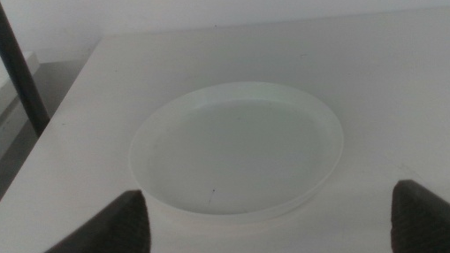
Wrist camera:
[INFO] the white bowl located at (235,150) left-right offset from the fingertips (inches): left: 1.1
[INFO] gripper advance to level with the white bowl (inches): 8.9
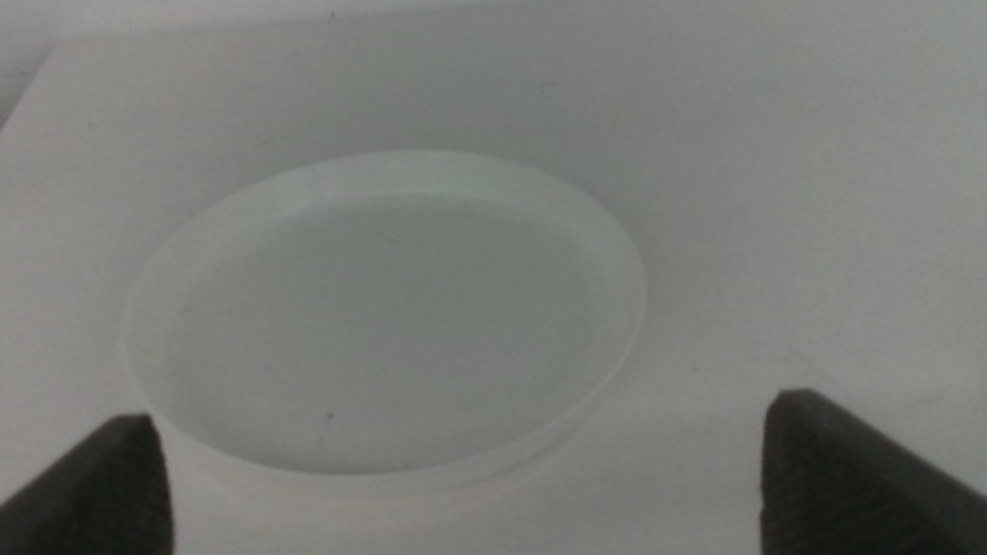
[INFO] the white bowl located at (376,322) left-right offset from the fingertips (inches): left: 1.1
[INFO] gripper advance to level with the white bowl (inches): 8.8
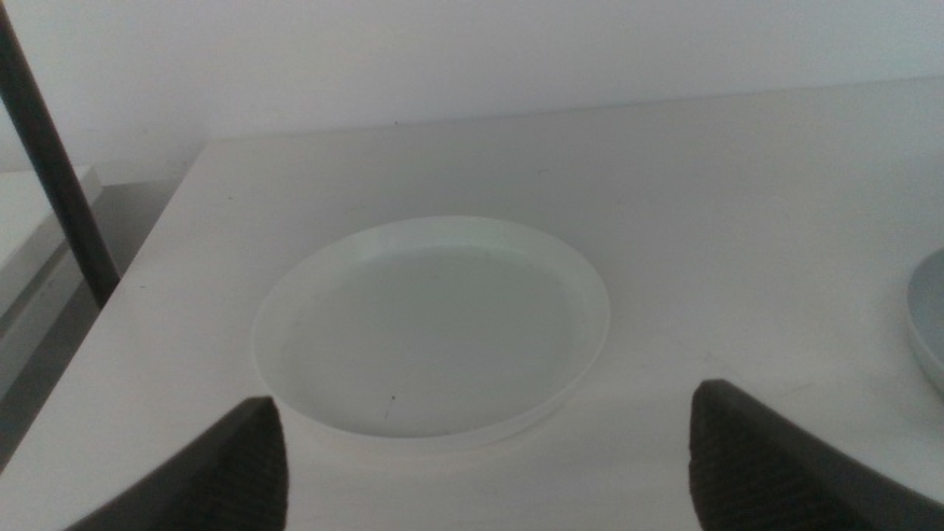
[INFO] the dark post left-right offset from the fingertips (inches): left: 9.5
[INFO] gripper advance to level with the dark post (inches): 11.2
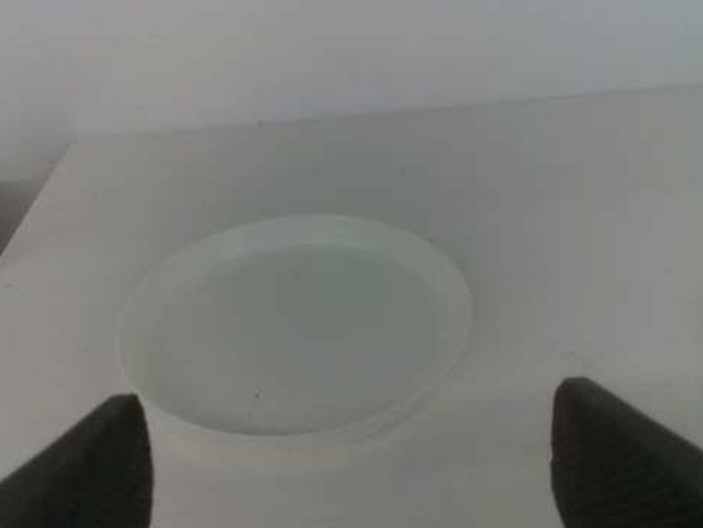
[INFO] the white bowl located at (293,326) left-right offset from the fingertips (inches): left: 1.1
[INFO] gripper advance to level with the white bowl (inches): 9.0
